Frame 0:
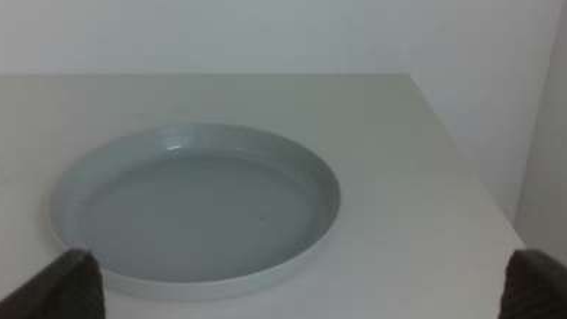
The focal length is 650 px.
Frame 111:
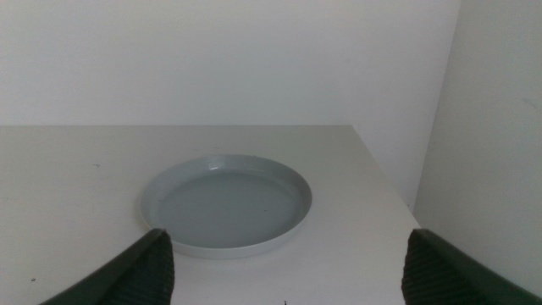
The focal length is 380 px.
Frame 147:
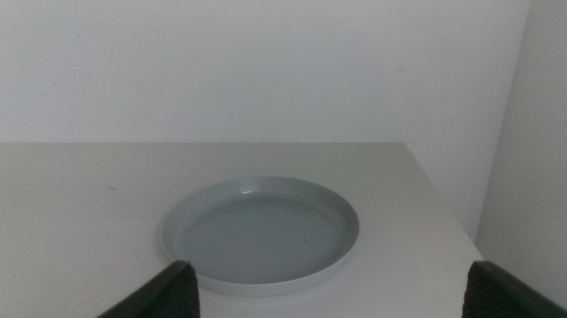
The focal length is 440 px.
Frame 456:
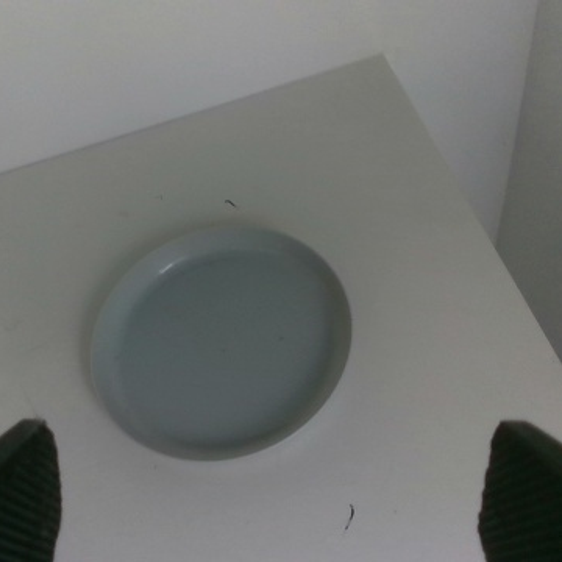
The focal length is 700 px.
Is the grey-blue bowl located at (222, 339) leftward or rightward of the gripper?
left
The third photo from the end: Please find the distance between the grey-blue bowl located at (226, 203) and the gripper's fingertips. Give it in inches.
12.7 inches
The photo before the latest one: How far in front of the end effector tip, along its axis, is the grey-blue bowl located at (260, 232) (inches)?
11.4 inches
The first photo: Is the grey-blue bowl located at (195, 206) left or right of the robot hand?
left
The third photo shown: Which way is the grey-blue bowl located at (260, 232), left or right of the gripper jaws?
left
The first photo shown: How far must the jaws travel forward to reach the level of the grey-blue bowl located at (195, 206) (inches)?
11.4 inches
